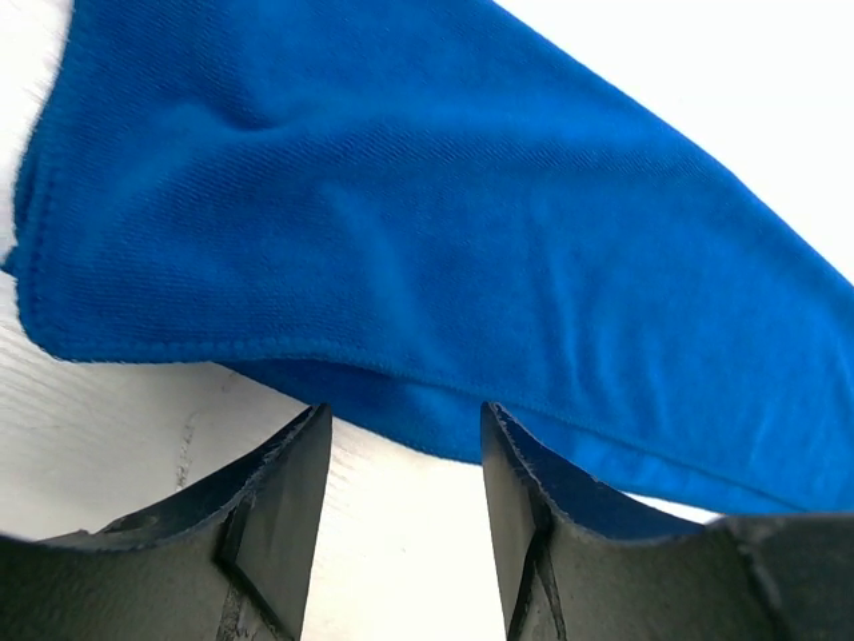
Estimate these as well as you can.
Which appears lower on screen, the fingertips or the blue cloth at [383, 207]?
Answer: the fingertips
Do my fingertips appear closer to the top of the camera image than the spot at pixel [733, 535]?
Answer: yes
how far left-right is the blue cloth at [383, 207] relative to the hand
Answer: 8 mm to the left
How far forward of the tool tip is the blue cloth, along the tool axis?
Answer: 58 mm
